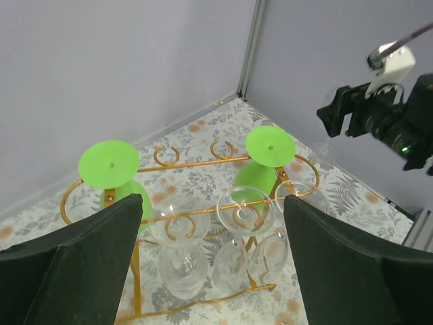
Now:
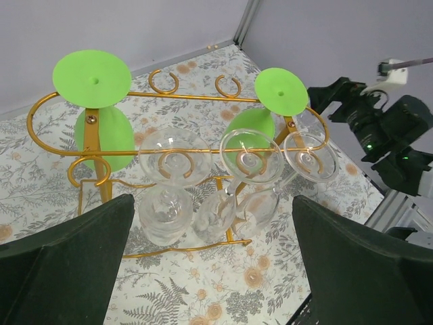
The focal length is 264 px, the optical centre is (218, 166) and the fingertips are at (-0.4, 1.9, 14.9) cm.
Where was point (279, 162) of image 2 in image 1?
[272, 211]
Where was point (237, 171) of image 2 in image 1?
[234, 226]
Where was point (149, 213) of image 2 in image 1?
[168, 272]
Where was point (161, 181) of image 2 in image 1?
[168, 243]
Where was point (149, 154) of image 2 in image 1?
[157, 221]
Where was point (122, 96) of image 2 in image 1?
[132, 175]
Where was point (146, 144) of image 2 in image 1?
[154, 213]
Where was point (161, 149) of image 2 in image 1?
[166, 216]
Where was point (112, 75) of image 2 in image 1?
[124, 158]
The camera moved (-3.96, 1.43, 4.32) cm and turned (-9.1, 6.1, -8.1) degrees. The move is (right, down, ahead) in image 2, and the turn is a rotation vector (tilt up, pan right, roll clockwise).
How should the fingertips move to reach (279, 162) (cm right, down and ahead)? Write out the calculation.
Match in image 1: (272, 211)
Lens distortion: small
Without the rotation = (272, 211) rotated by (9.1, -6.1, 8.1) degrees = (239, 173)
Shift in x = 239 - 279 = -40 px
Pixels from centre = 239 - 218 = 21 px
Depth = (focal length × move right - pixels from centre × move ahead) / shift = (264 × (-3.96) - 21 × 4.32) / (-40) = (-1045.44 - 90.72) / (-40) = -1136.16 / (-40) = 28.4 cm
Right of the camera = (x - centre x) × depth / focal length = (279 - 218) × 28.4 / 264 = 6.6 cm
Down from the camera = (y - centre y) × depth / focal length = (162 - 166) × 28.4 / 264 = -0.4 cm
From the fingertips = (right, down, depth) - fingertips = (6.6, -0.4, 28.4) - (-0.4, 1.9, 14.9) = (7.0, -2.3, 13.5) cm
Would closing now pinch that exact spot? no
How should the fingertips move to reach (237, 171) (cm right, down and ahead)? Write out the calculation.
Match in image 1: (234, 226)
Lens distortion: small
Without the rotation = (234, 226) rotated by (9.1, -6.1, 8.1) degrees = (200, 183)
Shift in x = 200 - 237 = -37 px
Pixels from centre = 200 - 218 = -18 px
Depth = (focal length × move right - pixels from centre × move ahead) / shift = (264 × (-3.96) - (-18) × 4.32) / (-37) = (-1045.44 - (-77.76)) / (-37) = -967.68 / (-37) = 26.2 cm
Right of the camera = (x - centre x) × depth / focal length = (237 - 218) × 26.2 / 264 = 1.9 cm
Down from the camera = (y - centre y) × depth / focal length = (171 - 166) × 26.2 / 264 = 0.5 cm
From the fingertips = (right, down, depth) - fingertips = (1.9, 0.5, 26.2) - (-0.4, 1.9, 14.9) = (2.3, -1.4, 11.3) cm
Would closing now pinch that exact spot? no
